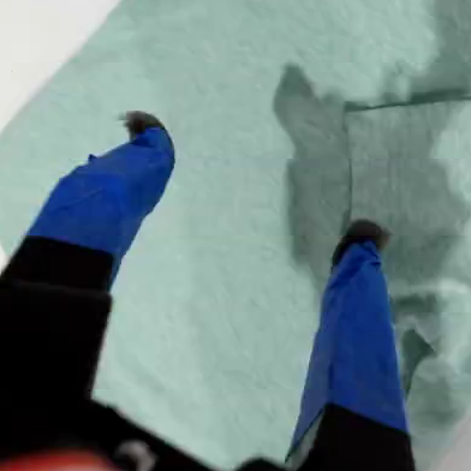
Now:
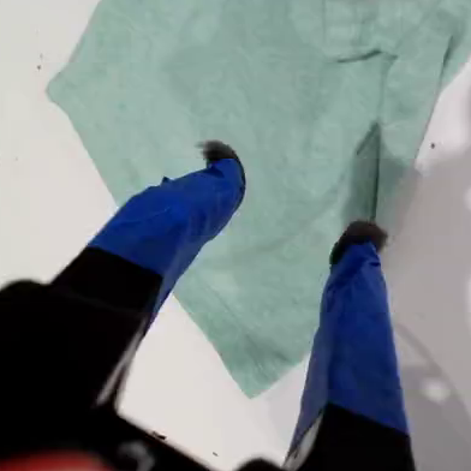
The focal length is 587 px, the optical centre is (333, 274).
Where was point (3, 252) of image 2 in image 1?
out of view
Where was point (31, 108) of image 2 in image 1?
out of view
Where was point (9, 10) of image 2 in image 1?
out of view
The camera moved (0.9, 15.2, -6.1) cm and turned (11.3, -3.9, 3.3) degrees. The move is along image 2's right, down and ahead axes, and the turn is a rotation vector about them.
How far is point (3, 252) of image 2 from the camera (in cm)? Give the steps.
In image 1: out of view, so can't triangulate
Estimated depth ≈ 45.6 cm
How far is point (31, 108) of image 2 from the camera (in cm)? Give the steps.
In image 1: out of view, so can't triangulate
Estimated depth ≈ 43.3 cm
